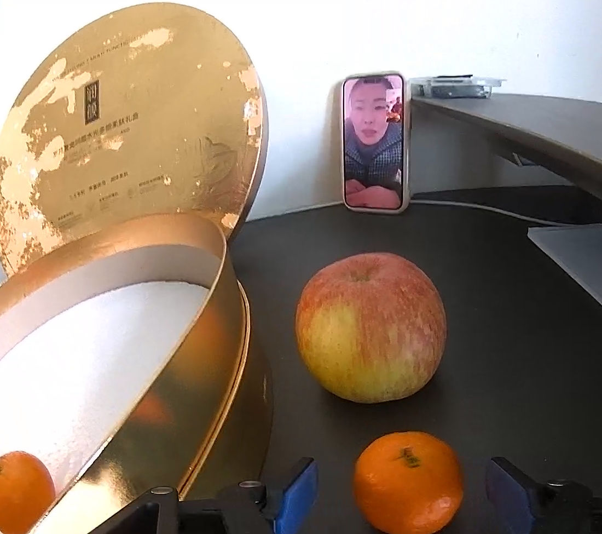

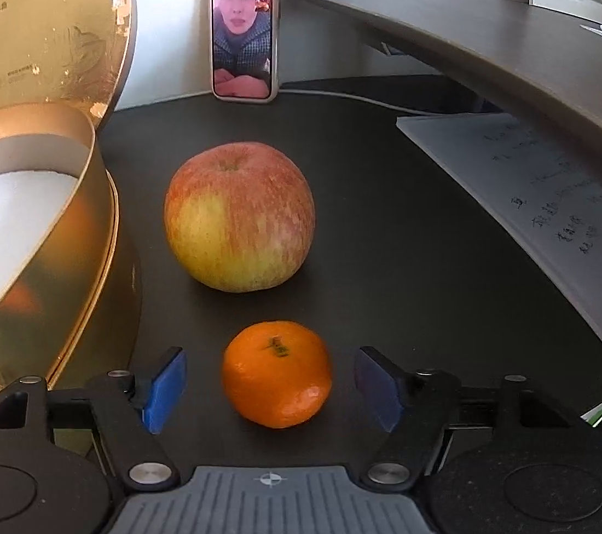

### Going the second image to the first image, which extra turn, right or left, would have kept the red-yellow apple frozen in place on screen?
right

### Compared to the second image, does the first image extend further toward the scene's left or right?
left

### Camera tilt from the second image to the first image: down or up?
up

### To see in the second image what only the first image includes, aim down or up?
up

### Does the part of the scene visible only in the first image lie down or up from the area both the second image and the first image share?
up

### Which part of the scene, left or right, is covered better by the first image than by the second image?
left

